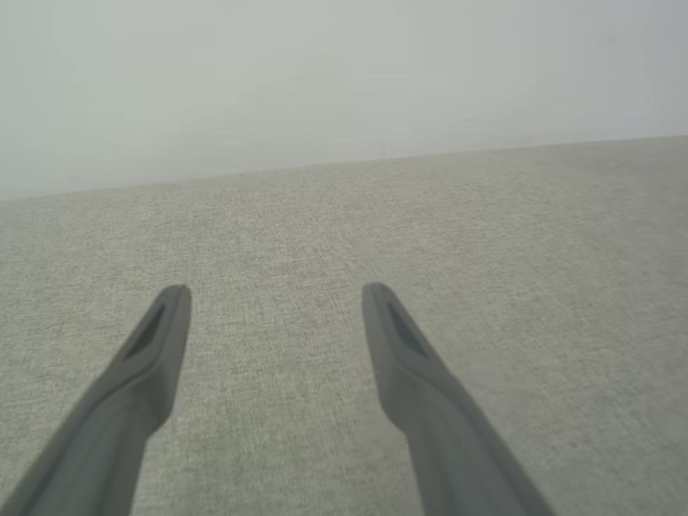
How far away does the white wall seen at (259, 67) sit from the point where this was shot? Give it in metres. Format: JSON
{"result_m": 0.462}
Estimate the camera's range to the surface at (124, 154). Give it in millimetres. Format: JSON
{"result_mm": 470}
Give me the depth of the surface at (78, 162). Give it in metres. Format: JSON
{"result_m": 0.460}
